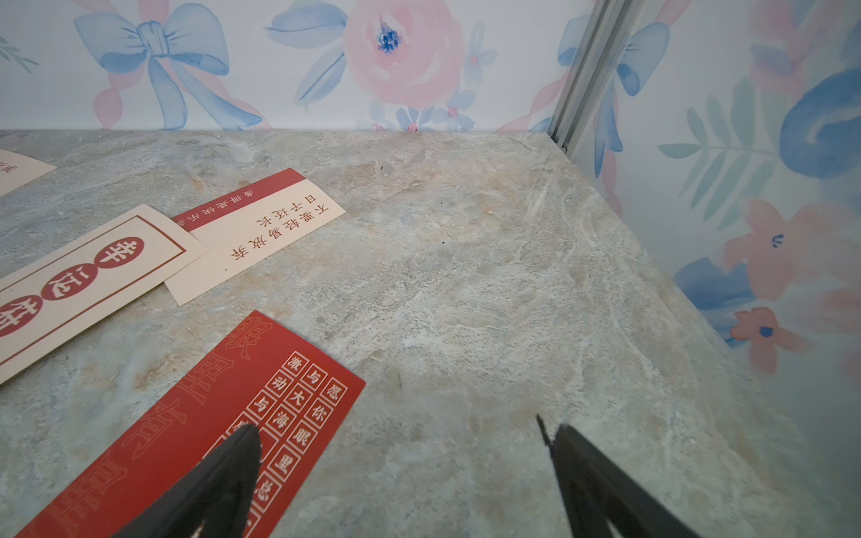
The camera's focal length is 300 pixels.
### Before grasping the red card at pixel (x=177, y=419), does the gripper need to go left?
Yes

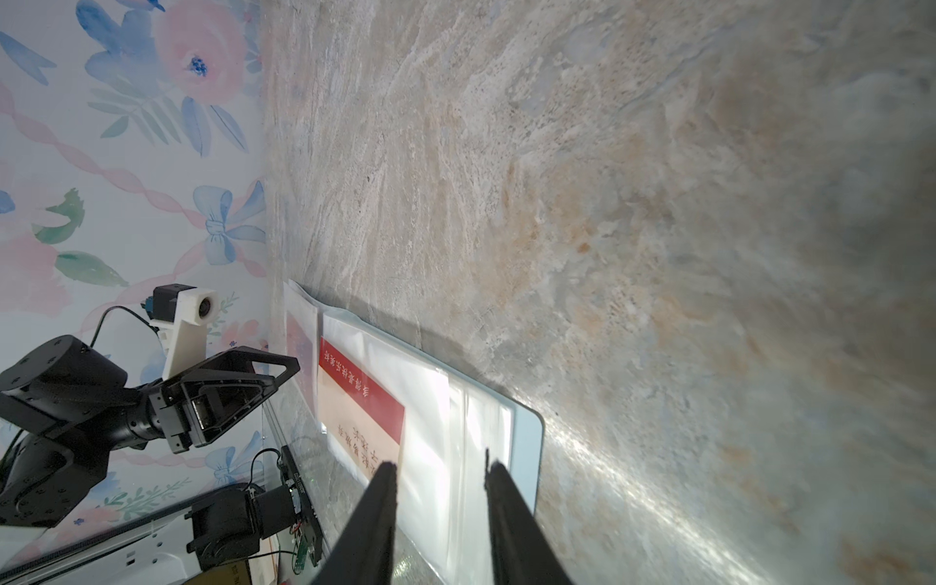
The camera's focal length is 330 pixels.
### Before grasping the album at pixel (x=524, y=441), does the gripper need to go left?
No

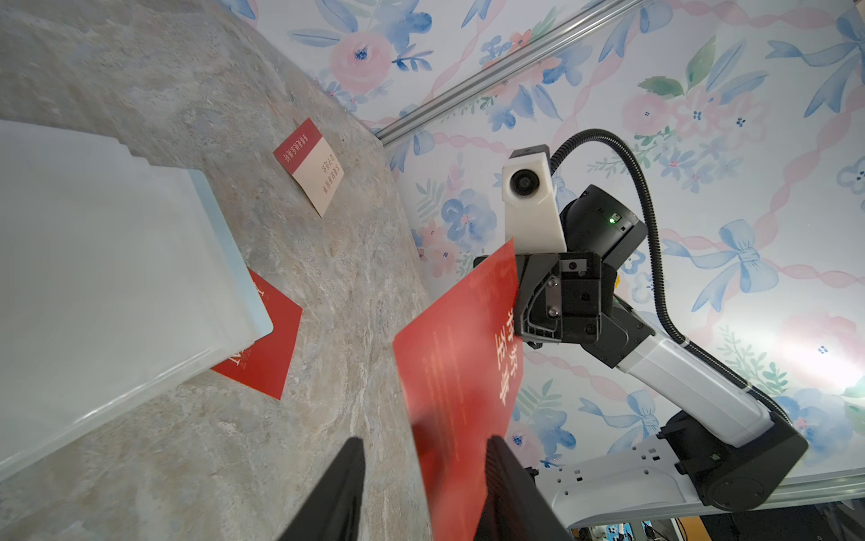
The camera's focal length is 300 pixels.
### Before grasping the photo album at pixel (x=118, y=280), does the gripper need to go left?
Yes

